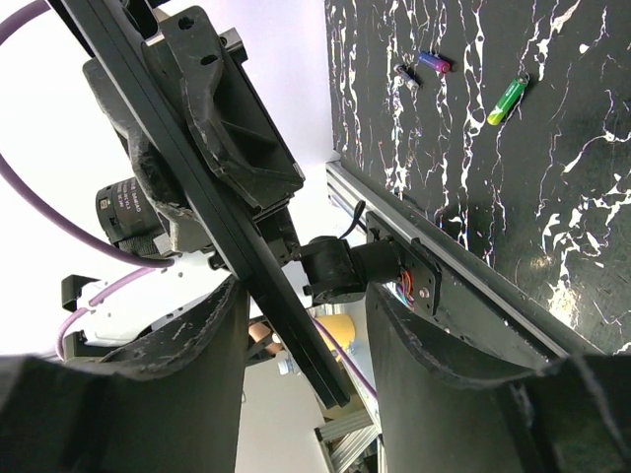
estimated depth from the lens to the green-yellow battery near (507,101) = 29.6 centimetres.
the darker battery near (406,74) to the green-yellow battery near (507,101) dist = 15.7 centimetres.
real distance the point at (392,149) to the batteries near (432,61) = 14.9 centimetres.
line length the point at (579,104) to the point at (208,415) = 28.8 centimetres.
